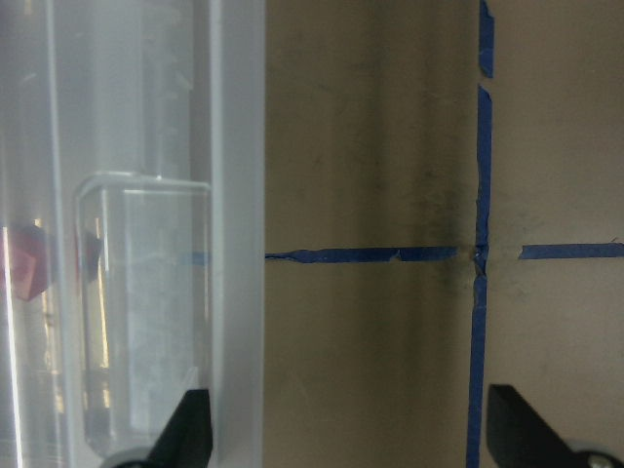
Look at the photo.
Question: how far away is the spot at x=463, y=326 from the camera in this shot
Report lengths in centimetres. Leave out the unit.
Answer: 32.6

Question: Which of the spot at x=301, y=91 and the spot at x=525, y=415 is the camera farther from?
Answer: spot at x=301, y=91

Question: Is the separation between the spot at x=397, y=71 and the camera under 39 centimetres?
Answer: Yes.

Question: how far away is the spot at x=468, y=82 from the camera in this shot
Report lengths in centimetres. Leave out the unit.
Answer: 30.5

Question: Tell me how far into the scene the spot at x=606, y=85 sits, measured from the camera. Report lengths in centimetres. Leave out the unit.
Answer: 30.8

